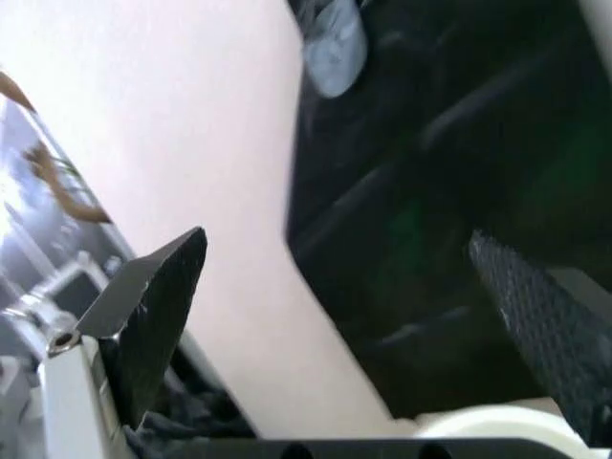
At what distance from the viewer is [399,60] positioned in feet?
0.932

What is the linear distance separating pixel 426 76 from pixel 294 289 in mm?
327

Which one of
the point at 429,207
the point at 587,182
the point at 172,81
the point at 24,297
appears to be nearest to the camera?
the point at 587,182

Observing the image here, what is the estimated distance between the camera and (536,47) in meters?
0.223

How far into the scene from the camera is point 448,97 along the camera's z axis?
0.878 ft

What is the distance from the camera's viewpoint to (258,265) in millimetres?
536

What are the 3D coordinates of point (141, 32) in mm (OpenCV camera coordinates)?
(-235, -217, 451)

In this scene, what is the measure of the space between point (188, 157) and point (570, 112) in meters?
0.478

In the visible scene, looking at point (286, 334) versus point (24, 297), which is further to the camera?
point (24, 297)

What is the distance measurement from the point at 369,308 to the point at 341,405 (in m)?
0.259

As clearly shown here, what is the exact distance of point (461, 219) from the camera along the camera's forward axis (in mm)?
305

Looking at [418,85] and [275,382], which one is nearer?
[418,85]

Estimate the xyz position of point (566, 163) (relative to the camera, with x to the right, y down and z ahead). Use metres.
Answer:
(0.208, -0.039, 0.238)

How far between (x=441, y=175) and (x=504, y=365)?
0.593 ft

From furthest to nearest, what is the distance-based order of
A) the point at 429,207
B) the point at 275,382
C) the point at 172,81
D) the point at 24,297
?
the point at 24,297 > the point at 275,382 > the point at 172,81 > the point at 429,207

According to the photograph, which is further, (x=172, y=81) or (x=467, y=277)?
(x=172, y=81)

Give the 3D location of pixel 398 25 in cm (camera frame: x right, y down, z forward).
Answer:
(8.6, -13.7, 27.3)

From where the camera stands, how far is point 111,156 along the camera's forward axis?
59.5 centimetres

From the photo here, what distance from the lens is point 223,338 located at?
0.675m

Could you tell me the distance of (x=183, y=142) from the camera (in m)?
0.501

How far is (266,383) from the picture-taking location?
2.187ft

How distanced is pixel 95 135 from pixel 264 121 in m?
0.387

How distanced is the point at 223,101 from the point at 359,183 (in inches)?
8.70
